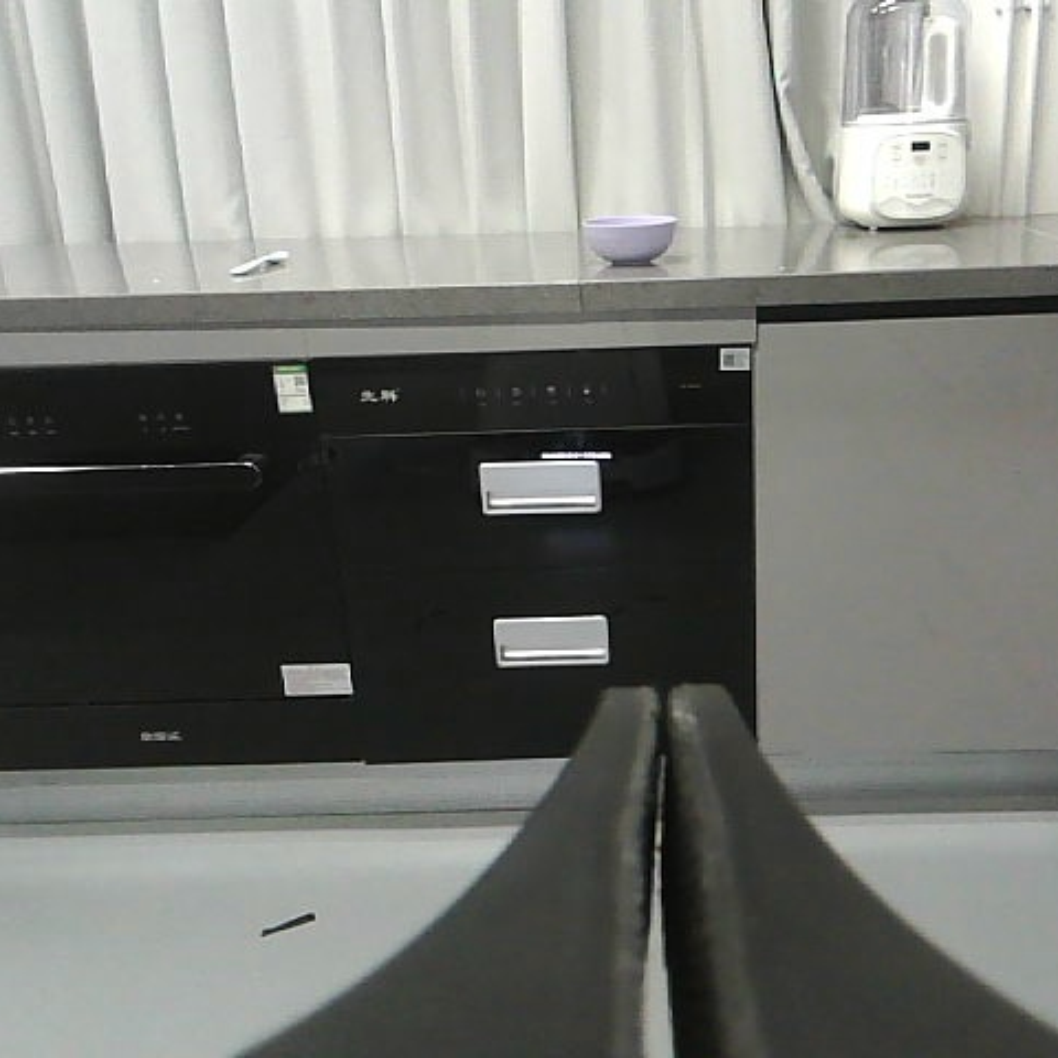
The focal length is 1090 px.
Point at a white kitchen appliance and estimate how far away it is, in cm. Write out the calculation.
Location: (900, 159)
Endpoints: (843, 114), (964, 114)
Size in pixels = 964 − 843 = 121 px
Real size ≈ 17.9 cm
Distance from the camera = focal length × real size ÷ size in pixels = 1090 × 17.9 ÷ 121 = 161.2 cm
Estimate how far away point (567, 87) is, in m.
1.763
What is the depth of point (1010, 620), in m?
1.569
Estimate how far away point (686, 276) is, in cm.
142.3
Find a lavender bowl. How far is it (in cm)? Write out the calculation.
Location: (627, 241)
Endpoints: (587, 239), (671, 239)
Size in pixels = 671 − 587 = 84 px
Real size ≈ 11.4 cm
Distance from the camera = focal length × real size ÷ size in pixels = 1090 × 11.4 ÷ 84 = 147.9 cm
